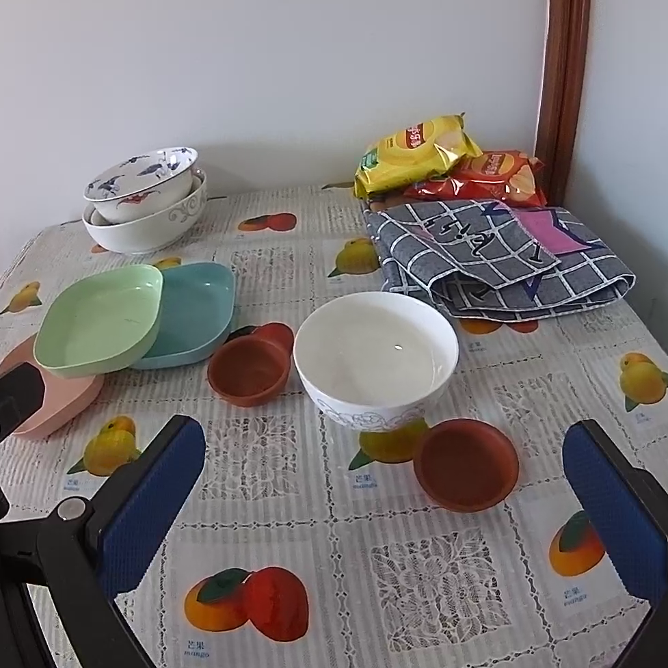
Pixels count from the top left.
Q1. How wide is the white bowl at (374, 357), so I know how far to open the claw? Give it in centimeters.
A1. 12.1cm.

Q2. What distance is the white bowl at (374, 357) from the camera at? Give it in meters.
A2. 0.361m.

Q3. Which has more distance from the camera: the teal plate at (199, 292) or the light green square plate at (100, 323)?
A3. The teal plate.

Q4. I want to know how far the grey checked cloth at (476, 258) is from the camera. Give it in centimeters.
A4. 45.3cm.

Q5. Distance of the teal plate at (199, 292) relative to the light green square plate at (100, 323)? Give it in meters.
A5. 0.120m.

